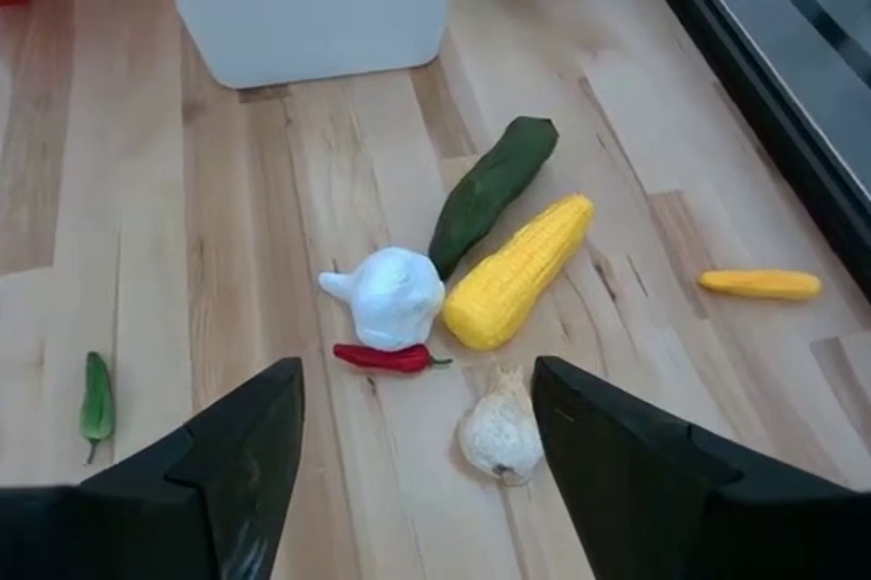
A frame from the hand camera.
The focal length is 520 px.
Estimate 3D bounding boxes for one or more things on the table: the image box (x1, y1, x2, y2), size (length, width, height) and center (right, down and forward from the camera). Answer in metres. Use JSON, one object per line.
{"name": "white garlic plush toy", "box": [318, 246, 445, 351], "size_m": [0.070, 0.049, 0.052], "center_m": [-0.032, 0.010, 0.287]}
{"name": "red chili pepper", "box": [332, 345, 452, 374], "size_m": [0.062, 0.012, 0.015], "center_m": [-0.025, 0.041, 0.293]}

